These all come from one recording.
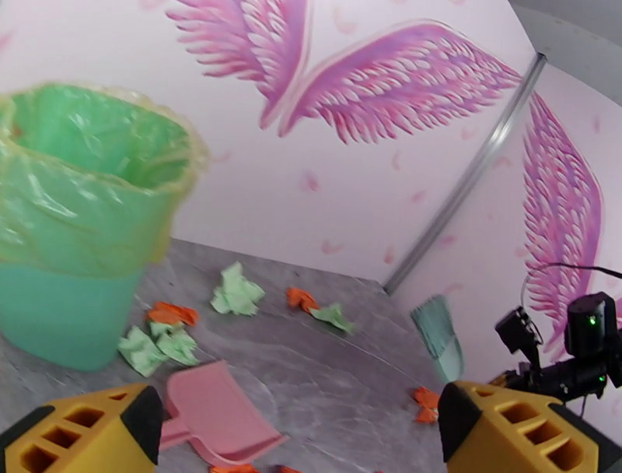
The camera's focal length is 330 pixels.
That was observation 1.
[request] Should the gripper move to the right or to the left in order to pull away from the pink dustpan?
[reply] Right
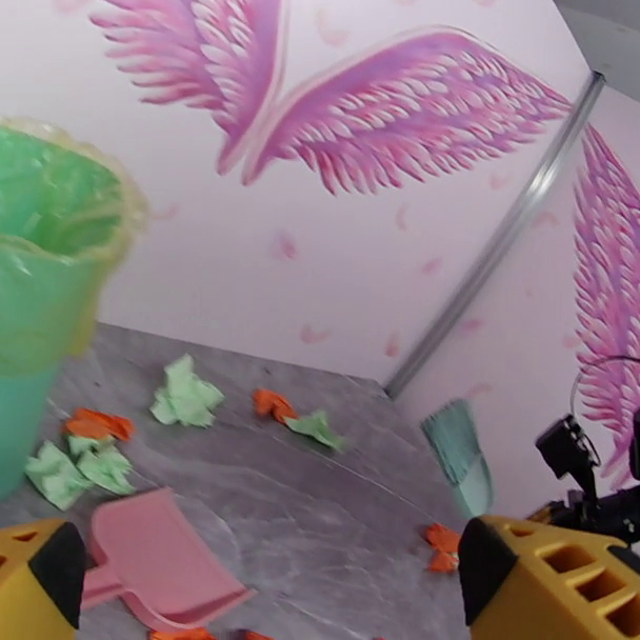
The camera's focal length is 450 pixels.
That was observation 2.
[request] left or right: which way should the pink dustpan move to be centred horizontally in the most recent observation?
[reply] Right
